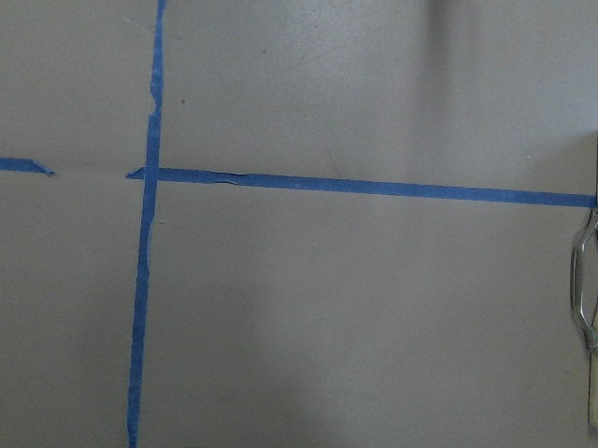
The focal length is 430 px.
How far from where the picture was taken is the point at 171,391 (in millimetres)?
330

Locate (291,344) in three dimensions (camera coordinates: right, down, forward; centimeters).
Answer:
(-0.7, 9.5, 33.4)

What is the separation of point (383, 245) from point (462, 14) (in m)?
0.20

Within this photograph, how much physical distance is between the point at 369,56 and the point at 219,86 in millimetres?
120

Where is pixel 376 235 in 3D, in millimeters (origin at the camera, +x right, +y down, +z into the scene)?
(59, 10, 339)

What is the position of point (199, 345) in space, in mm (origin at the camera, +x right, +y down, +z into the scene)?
(-77, 95, 332)

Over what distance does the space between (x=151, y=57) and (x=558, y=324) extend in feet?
1.25

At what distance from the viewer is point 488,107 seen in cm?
34.4

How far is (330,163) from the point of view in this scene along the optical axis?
33.8 centimetres

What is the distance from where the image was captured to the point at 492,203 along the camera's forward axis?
1.124 ft

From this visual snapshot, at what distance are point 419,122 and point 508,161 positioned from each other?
0.08 m

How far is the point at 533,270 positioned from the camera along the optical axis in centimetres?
34.3

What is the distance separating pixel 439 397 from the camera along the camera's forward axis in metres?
0.34

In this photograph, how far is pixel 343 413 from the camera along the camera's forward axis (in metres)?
0.34

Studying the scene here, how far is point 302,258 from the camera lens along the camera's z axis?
13.23 inches

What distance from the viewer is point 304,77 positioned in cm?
33.8

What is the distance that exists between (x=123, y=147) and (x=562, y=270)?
357 millimetres
